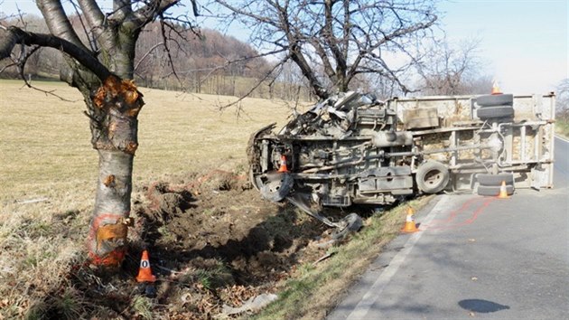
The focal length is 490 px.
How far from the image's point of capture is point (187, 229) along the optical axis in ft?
28.3

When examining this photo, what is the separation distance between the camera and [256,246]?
8609 mm

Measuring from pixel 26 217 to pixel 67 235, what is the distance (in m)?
1.04

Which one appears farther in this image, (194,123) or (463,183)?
(194,123)

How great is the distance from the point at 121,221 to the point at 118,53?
2.04 m

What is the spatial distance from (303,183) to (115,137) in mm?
4892

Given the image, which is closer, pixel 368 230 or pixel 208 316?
pixel 208 316

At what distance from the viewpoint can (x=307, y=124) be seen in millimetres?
10234

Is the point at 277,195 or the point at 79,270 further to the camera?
the point at 277,195

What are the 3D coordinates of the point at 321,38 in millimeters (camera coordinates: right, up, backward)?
(923, 2990, -11953)

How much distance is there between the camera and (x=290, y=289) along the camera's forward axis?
6.46 meters

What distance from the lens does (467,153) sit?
405 inches

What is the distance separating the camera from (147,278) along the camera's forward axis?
20.1 feet

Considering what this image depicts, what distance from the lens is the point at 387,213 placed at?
31.9ft

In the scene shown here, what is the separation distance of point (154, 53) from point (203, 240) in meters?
3.18

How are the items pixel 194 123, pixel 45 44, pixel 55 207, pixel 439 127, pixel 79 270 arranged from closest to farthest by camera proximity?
pixel 45 44 < pixel 79 270 < pixel 55 207 < pixel 439 127 < pixel 194 123

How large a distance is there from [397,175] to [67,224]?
20.1 feet

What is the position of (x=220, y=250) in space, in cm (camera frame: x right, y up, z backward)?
(-103, -147, -786)

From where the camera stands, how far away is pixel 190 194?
1076cm

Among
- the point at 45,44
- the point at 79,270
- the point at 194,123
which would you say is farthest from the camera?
the point at 194,123

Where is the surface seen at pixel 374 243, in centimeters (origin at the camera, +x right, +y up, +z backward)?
(133, -124, -721)

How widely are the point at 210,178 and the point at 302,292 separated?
6.86 metres

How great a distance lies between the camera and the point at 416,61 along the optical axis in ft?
44.4
